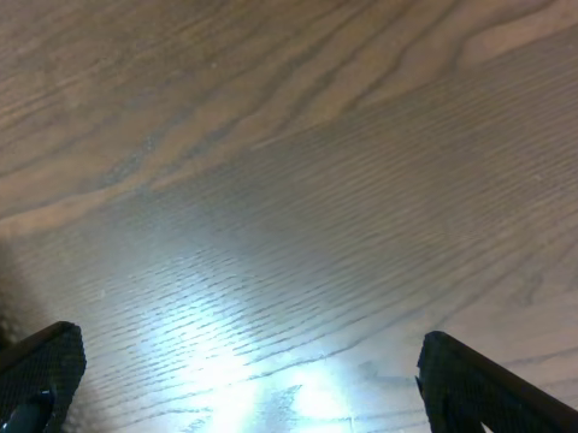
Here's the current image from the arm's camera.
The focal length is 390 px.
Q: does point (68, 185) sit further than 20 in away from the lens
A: no
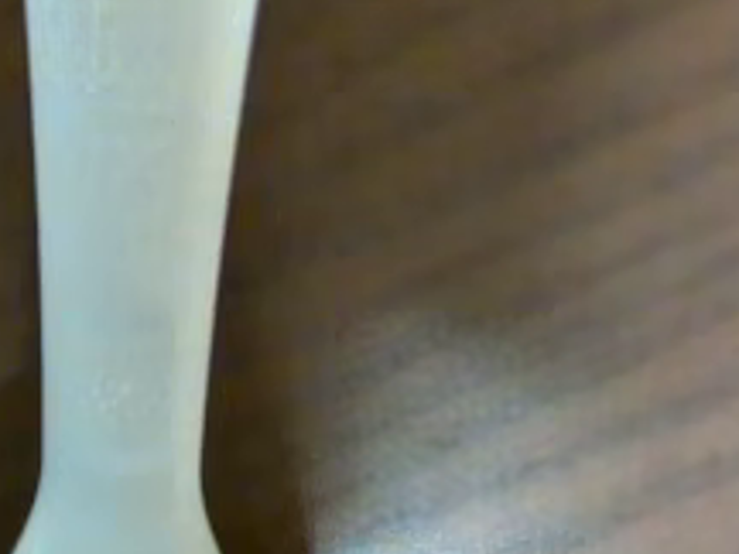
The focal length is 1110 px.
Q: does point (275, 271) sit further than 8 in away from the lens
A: no
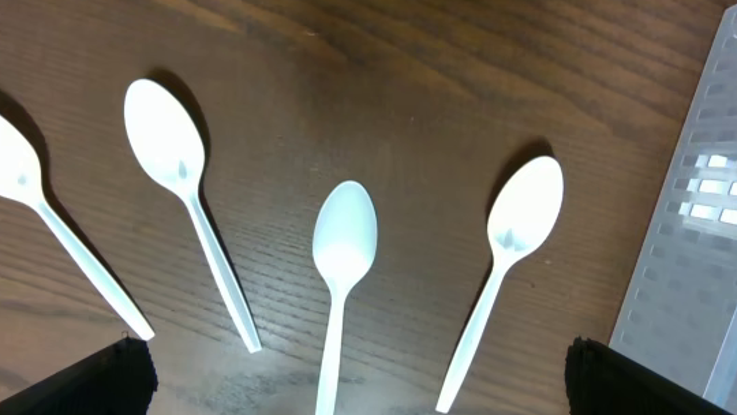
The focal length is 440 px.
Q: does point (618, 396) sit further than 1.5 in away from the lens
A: yes
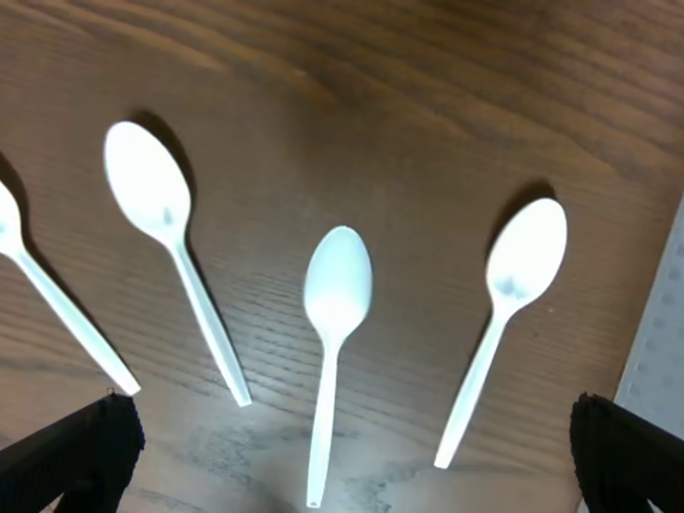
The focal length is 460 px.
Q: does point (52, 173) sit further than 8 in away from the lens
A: yes
